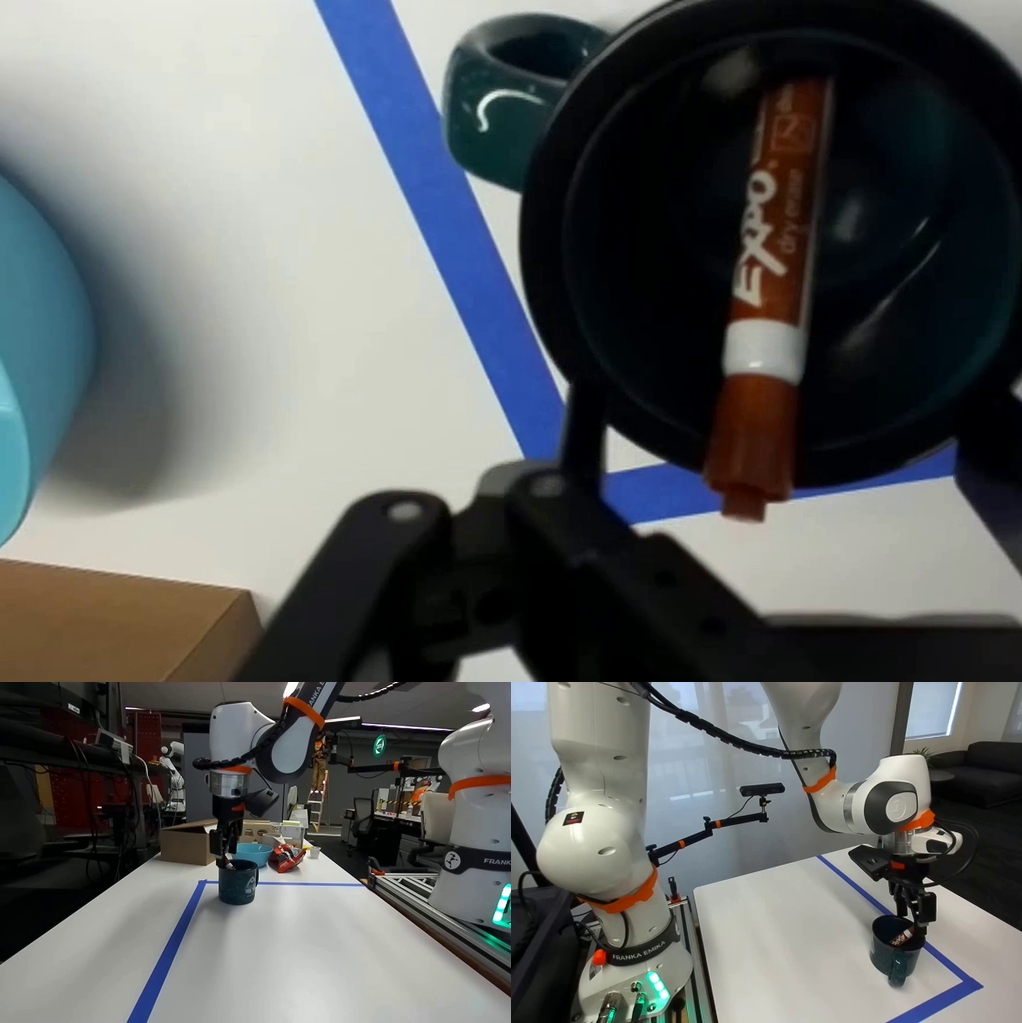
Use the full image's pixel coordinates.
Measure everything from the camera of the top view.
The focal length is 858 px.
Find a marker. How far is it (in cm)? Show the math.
Pixel: (767, 247)
Opposite edges: (744, 519), (789, 80)
Size in pixels = sqrt((789 - 744)^2 + (519 - 80)^2) = 441 px
Actual size: about 9.7 cm
Distance = focal length * actual size / size in pixels = 858 * 9.7 / 441 = 18.9 cm
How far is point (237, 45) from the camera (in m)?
0.265
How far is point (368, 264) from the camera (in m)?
0.292
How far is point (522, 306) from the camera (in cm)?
28.7
